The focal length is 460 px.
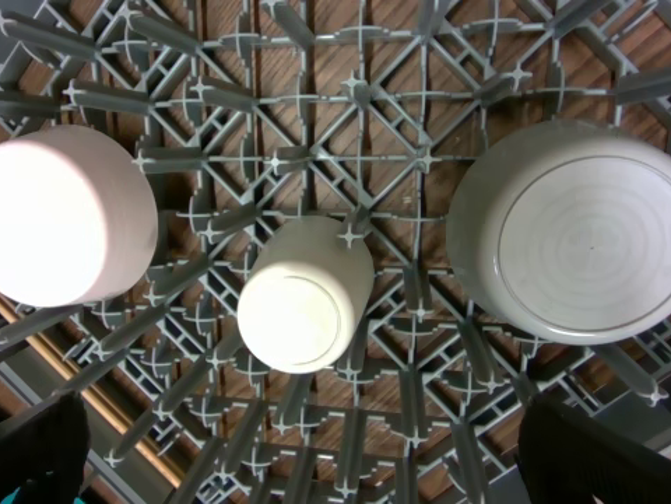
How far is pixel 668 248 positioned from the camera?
0.208 metres

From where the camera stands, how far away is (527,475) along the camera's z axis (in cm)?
9.5

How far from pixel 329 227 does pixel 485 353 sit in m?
0.122

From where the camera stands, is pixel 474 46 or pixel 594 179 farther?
pixel 474 46

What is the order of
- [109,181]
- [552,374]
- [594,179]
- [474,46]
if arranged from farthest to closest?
[552,374] → [474,46] → [109,181] → [594,179]

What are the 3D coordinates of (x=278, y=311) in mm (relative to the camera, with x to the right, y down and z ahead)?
(-27, 28, 213)

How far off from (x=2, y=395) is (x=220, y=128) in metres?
0.326

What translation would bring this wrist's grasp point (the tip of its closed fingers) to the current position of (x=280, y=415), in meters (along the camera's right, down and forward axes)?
(-0.026, 0.062, 0.172)

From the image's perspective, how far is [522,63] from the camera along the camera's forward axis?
0.279 meters

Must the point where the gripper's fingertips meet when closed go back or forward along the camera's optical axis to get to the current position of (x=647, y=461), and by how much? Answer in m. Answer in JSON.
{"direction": "back", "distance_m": 0.026}

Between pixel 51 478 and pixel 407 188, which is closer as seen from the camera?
pixel 51 478

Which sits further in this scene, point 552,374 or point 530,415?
point 552,374

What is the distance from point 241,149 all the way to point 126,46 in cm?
10.0

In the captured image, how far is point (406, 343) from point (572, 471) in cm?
24.4

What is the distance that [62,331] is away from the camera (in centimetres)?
35.9

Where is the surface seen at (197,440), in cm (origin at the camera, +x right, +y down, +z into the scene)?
(-11.1, 15.1, 35.6)

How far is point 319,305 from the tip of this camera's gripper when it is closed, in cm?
11.6

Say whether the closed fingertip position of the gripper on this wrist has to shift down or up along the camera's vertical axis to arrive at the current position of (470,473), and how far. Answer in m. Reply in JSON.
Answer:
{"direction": "down", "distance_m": 0.100}

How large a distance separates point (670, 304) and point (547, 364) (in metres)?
0.117

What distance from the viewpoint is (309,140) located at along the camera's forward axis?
0.301 metres

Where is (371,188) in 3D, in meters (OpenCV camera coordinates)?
(0.023, -0.042, 0.303)

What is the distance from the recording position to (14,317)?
0.345m

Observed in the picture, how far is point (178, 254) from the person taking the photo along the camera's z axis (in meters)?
0.332

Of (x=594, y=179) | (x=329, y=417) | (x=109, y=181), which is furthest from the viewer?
(x=329, y=417)

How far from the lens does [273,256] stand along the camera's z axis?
0.732 feet

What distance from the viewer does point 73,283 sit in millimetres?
254

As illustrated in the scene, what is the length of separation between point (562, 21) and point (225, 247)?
0.248m
